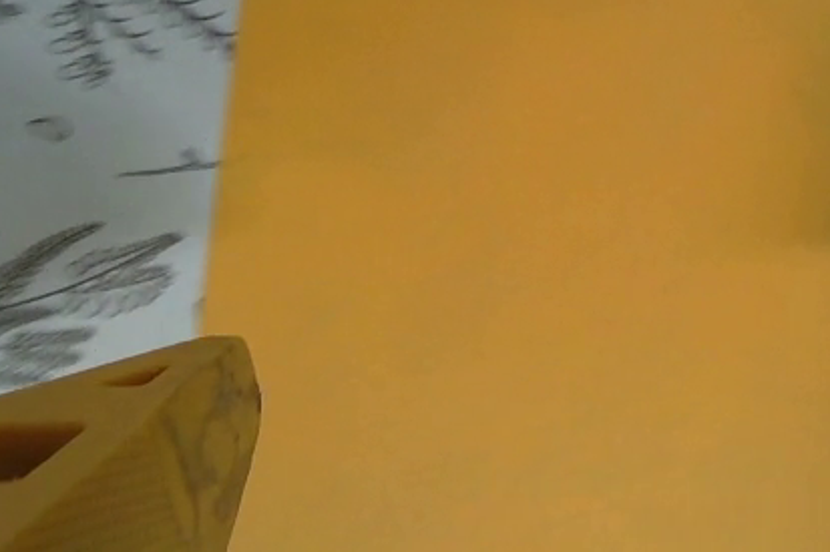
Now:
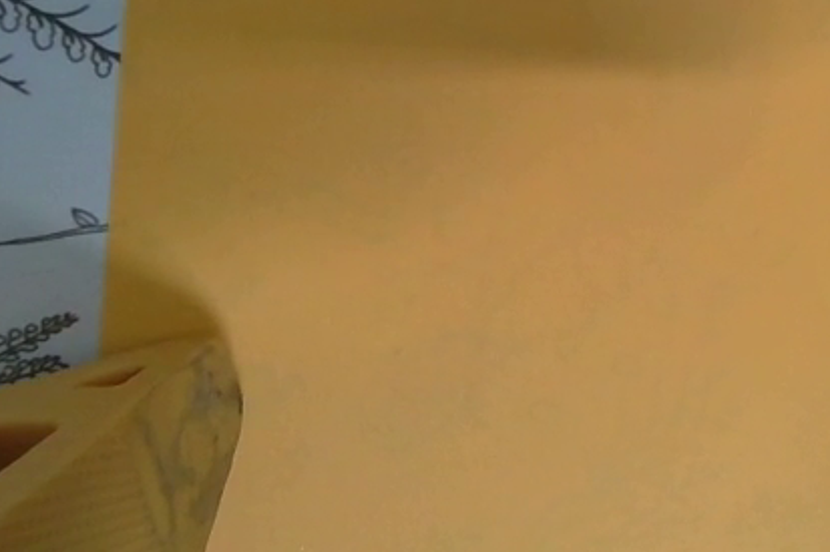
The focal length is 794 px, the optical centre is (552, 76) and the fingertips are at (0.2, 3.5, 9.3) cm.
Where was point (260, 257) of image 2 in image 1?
[324, 198]
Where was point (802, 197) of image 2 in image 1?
[743, 175]
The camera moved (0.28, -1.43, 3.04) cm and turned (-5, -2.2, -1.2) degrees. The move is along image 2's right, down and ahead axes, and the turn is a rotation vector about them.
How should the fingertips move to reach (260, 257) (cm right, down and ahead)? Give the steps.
In image 1: (324, 198)
Lens distortion: small
Without the rotation = (324, 198) rotated by (5, 2.2, 1.2) degrees = (357, 123)
Parallax in y = 123 - 257 = -134 px
Pixels from centre = 123 - 76 = 47 px
Depth = (focal length * move down - pixels from centre * move ahead) / parallax = (794 * (-1.43) - 47 * 3.04) / (-134) = (-1135.42 - 142.88) / (-134) = -1278.3 / (-134) = 9.5 cm
Right of the camera = (x - centre x) * depth / focal length = (260 - 552) * 9.5 / 794 = -3.5 cm
Down from the camera = (y - centre y) * depth / focal length = (257 - 76) * 9.5 / 794 = 2.2 cm
From the fingertips = (right, down, depth) - fingertips = (-3.5, 2.2, 9.5) - (0.2, 3.5, 9.3) = (-3.7, -1.3, 0.2) cm
Between the fingers? maybe
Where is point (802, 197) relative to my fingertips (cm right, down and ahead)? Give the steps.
In image 1: (743, 175)
Lens distortion: small
Without the rotation = (743, 175) rotated by (5, 2.2, 1.2) degrees = (773, 110)
Parallax in y = 110 - 197 = -87 px
Pixels from centre = 110 - 76 = 34 px
Depth = (focal length * move down - pixels from centre * move ahead) / parallax = (794 * (-1.43) - 34 * 3.04) / (-87) = (-1135.42 - 103.36) / (-87) = -1238.78 / (-87) = 14.2 cm
Right of the camera = (x - centre x) * depth / focal length = (802 - 552) * 14.2 / 794 = 4.5 cm
Down from the camera = (y - centre y) * depth / focal length = (197 - 76) * 14.2 / 794 = 2.2 cm
From the fingertips = (right, down, depth) - fingertips = (4.5, 2.2, 14.2) - (0.2, 3.5, 9.3) = (4.3, -1.3, 4.9) cm
Between the fingers? no
